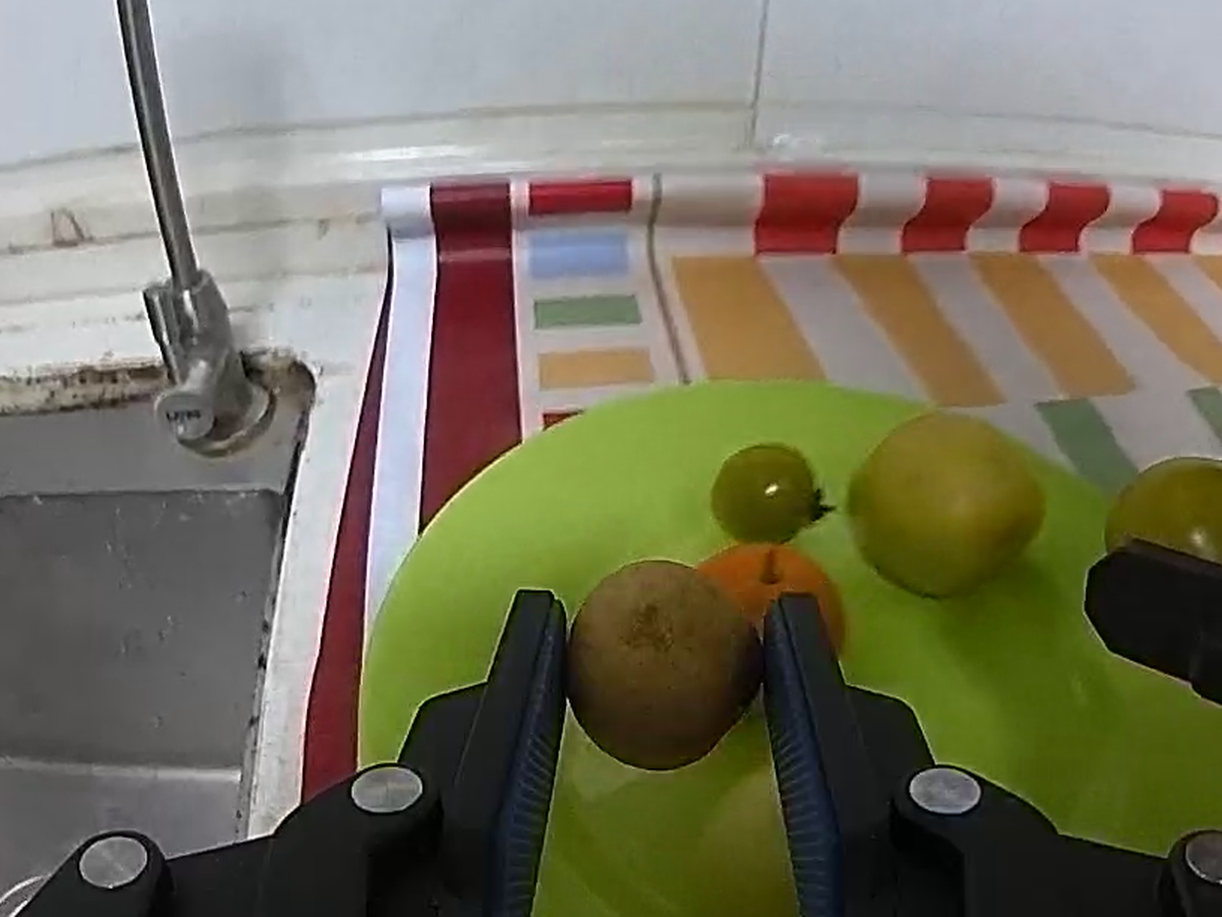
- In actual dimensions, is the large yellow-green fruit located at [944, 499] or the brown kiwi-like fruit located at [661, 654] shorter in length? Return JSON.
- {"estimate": "brown kiwi-like fruit"}
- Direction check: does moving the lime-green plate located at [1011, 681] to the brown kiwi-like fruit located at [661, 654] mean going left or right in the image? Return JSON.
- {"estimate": "left"}
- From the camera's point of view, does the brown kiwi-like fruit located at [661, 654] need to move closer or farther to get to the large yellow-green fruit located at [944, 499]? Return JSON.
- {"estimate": "farther"}
